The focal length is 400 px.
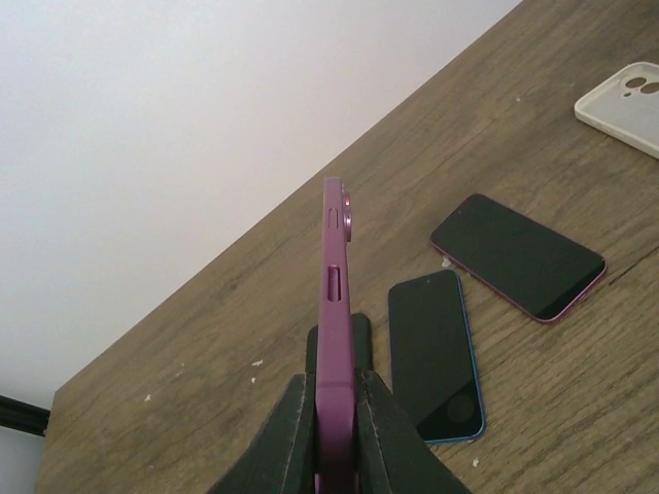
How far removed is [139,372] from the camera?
567 mm

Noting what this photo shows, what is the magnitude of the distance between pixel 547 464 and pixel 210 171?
49.7 cm

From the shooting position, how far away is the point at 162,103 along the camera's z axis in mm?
488

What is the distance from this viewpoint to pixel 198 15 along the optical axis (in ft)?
1.49

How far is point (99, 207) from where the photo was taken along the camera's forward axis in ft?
1.74

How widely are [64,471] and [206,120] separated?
0.50 metres

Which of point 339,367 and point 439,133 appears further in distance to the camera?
point 439,133

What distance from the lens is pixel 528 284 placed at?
0.33 m

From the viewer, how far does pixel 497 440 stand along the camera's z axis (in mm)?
281

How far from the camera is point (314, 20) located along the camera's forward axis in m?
0.50

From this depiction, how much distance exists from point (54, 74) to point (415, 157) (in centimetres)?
42.1

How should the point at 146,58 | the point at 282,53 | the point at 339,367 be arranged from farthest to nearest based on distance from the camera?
the point at 282,53, the point at 146,58, the point at 339,367

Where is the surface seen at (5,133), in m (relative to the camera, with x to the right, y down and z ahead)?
(-0.368, -0.132, 0.447)

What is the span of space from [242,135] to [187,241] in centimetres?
18.1

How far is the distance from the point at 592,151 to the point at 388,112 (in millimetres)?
304

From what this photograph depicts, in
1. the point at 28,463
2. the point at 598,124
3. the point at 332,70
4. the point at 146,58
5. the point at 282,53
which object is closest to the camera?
the point at 598,124

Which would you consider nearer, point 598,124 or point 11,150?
point 598,124

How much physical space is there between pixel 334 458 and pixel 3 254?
0.62m

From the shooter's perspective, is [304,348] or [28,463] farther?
[28,463]

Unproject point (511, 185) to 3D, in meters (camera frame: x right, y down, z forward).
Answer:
(0.178, -0.065, 0.402)

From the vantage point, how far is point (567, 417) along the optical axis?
0.873ft

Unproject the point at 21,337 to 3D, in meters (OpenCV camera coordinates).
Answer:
(-0.465, 0.129, 0.593)

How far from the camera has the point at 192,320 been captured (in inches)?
22.40
